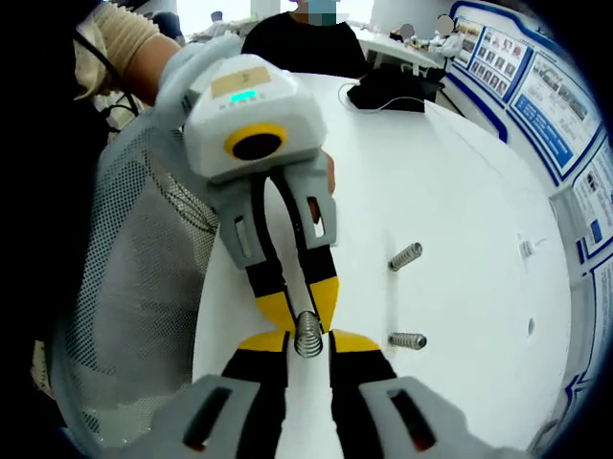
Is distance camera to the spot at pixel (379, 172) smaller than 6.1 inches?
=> no
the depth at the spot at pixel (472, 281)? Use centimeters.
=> 22.3 centimeters
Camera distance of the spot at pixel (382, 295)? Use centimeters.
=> 21.1 centimeters
